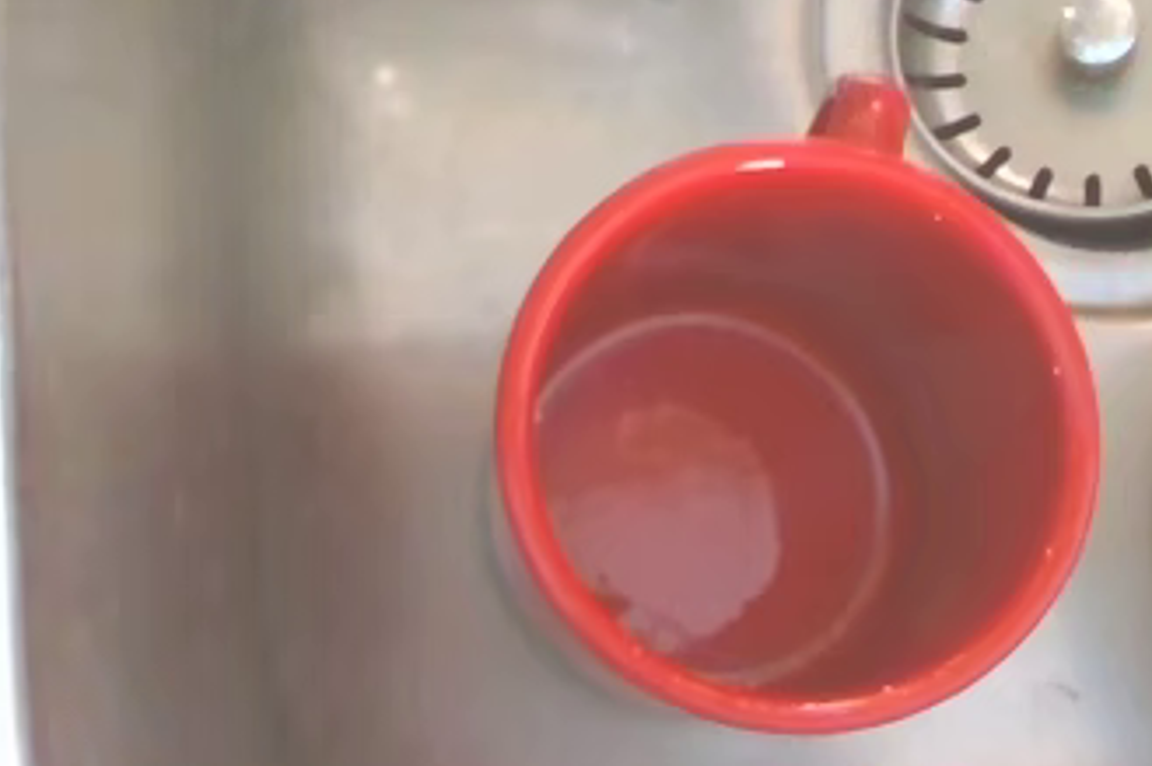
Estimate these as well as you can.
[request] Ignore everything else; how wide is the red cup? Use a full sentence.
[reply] The red cup is approximately 9.1 centimetres in width.
